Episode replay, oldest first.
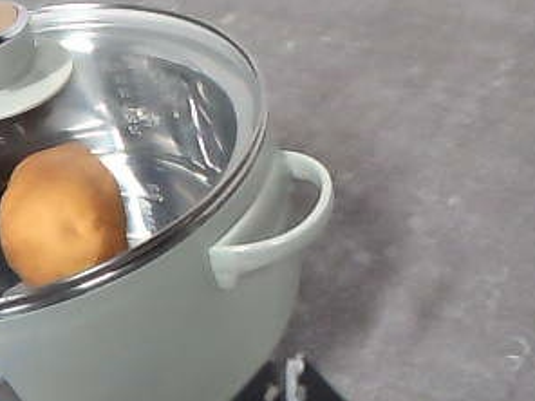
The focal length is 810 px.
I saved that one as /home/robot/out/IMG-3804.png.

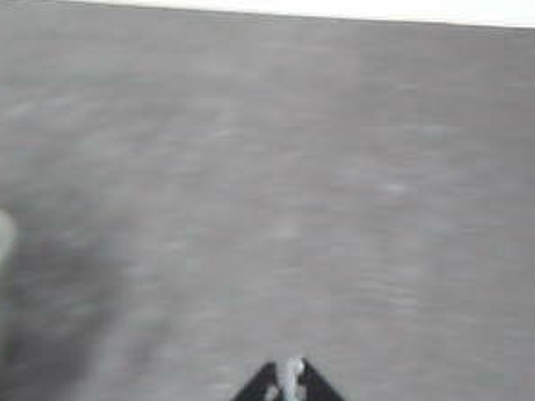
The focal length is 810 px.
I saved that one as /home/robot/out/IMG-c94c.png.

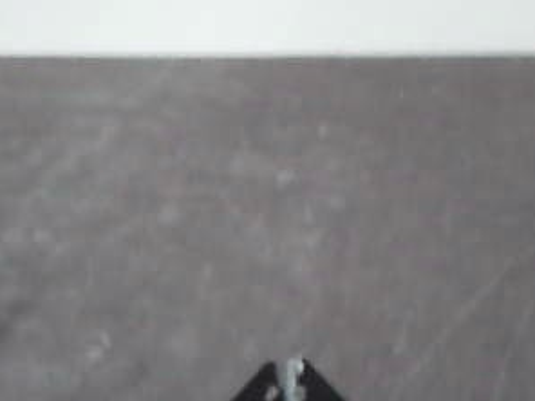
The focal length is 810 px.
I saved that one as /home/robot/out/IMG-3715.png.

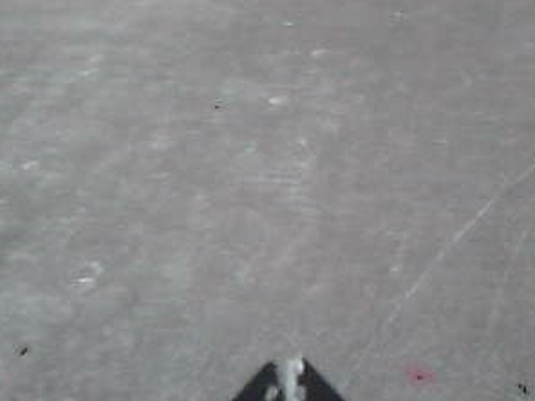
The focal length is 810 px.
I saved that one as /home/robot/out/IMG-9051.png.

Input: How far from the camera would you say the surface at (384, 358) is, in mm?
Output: It's 311mm away.
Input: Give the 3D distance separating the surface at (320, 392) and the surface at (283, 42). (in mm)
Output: I'd say 519mm.
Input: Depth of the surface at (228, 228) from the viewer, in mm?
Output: 399mm or so.
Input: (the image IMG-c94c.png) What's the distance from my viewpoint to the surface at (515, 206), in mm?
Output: About 544mm from the camera.
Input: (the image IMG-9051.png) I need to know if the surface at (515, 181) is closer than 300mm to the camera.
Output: nope
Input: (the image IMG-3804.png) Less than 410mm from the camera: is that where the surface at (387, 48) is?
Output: nope
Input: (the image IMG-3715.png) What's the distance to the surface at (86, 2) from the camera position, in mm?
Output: The depth is 811mm.
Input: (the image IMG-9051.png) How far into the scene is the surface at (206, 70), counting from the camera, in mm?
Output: About 578mm from the camera.
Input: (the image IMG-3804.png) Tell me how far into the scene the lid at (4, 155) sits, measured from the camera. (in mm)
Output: Estimated at 463mm.
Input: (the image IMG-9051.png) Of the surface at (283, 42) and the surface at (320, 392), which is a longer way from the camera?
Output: The surface at (283, 42).
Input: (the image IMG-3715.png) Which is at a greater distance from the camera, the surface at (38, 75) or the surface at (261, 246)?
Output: The surface at (38, 75), by depth.
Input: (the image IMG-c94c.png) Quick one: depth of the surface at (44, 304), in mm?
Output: The camera is 499mm from the surface at (44, 304).
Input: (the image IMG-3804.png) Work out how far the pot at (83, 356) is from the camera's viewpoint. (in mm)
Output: It's roughly 325mm from the lens.
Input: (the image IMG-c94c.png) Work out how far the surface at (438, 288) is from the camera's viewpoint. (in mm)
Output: Its depth is about 487mm.
